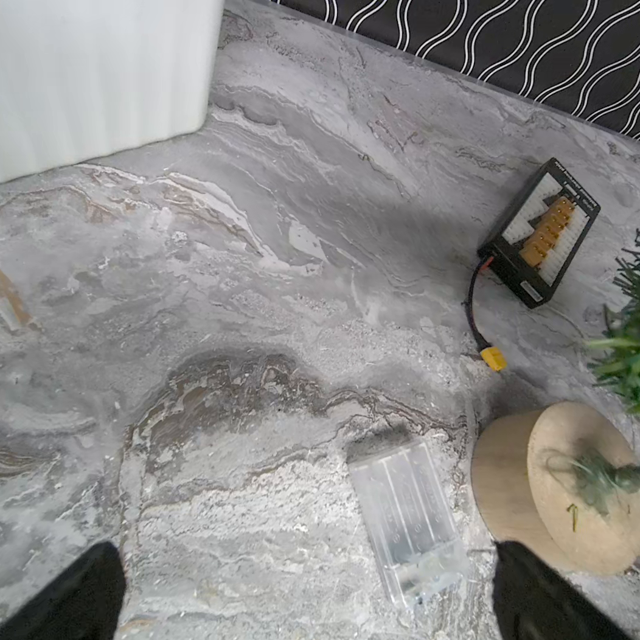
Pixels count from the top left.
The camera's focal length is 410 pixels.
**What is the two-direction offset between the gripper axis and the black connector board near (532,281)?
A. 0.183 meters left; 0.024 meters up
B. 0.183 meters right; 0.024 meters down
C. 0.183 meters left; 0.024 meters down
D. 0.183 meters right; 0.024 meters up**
B

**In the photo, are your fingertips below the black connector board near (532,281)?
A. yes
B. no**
A

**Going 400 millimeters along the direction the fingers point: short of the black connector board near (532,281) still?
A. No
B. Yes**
A

